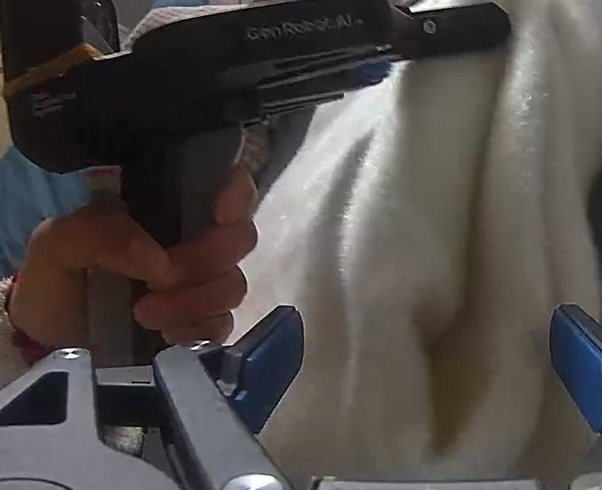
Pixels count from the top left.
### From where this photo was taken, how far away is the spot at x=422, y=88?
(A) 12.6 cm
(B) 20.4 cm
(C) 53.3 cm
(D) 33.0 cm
B

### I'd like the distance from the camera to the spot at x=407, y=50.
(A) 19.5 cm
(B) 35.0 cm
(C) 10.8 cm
A

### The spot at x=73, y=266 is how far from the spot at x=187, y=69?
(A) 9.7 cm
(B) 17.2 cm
A

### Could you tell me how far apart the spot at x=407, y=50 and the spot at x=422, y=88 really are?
1.6 cm

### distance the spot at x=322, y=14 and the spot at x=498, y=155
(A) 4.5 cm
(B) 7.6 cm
B

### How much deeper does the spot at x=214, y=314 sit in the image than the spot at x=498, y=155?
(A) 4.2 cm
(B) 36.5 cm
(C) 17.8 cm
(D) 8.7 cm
A

